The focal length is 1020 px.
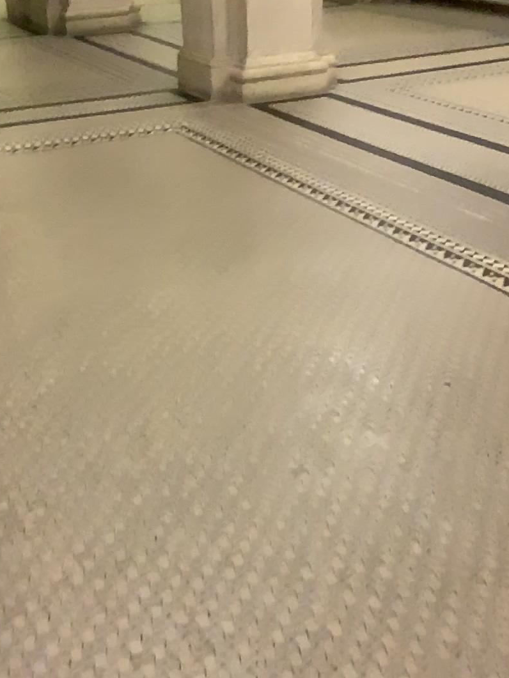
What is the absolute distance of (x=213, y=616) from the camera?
7.27 ft

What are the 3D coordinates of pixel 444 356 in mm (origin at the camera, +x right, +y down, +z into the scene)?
(628, 60, 3390)

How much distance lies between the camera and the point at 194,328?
3.64 m

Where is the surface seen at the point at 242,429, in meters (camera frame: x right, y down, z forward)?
(-0.04, 0.26, 2.96)

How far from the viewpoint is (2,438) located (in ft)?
9.68

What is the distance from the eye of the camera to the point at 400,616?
2.20m

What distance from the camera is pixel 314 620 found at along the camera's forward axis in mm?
2195

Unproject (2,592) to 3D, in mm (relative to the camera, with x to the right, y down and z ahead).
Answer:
(-573, 576, 2314)

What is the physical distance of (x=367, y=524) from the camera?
2519 millimetres

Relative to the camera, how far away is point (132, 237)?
4.59 m

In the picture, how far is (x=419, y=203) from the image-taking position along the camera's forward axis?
192 inches

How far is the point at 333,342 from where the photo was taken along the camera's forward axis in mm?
3499
